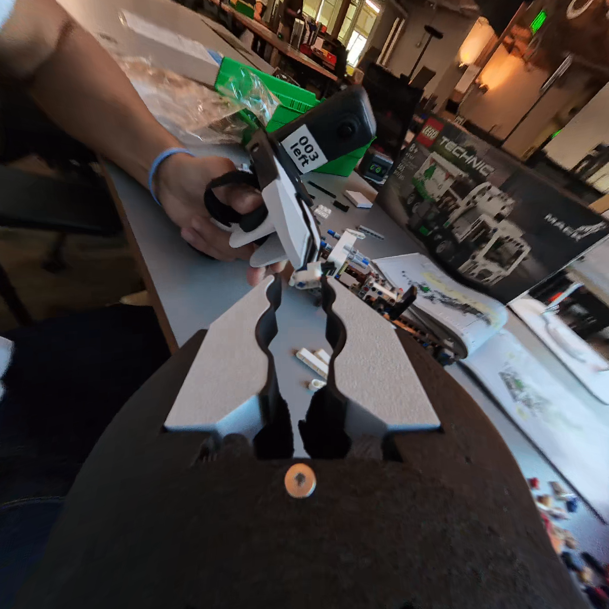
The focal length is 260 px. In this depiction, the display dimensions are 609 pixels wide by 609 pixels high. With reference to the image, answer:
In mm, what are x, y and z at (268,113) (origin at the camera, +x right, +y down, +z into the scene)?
(-63, -335, 448)

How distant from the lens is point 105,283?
0.982m

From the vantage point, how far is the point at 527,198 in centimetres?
39.7

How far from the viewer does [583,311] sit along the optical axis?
59.17 inches

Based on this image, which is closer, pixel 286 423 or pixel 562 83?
pixel 286 423

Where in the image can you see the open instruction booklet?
(438,296)

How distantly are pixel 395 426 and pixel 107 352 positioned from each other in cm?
35.7

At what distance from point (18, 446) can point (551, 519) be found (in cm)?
47.1

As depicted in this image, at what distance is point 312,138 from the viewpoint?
23.5cm

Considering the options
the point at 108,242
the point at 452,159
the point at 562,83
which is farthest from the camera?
the point at 562,83

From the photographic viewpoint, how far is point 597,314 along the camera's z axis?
145.8 cm

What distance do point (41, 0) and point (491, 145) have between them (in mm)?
589

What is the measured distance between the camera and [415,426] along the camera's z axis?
63mm

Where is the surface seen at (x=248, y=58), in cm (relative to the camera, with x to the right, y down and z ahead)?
(-22.8, -99.9, 103.6)

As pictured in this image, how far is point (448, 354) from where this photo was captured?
0.291 metres

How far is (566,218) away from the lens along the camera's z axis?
367 mm

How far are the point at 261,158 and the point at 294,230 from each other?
0.213ft

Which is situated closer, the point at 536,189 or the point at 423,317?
the point at 423,317
